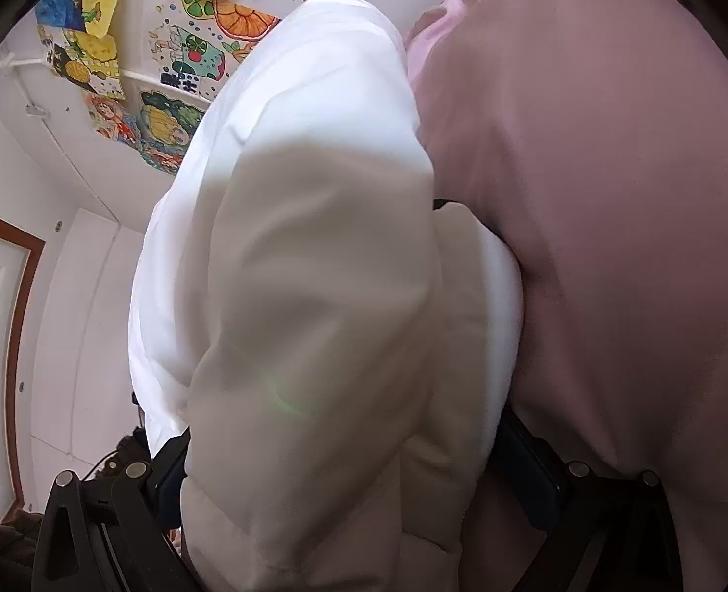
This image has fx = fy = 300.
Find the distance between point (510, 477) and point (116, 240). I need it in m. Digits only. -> 2.662
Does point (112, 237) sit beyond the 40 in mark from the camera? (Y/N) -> Y
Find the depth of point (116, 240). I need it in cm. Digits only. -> 175.2
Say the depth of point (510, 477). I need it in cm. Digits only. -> 7.6
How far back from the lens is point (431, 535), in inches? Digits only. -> 2.6
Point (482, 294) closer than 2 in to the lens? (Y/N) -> N
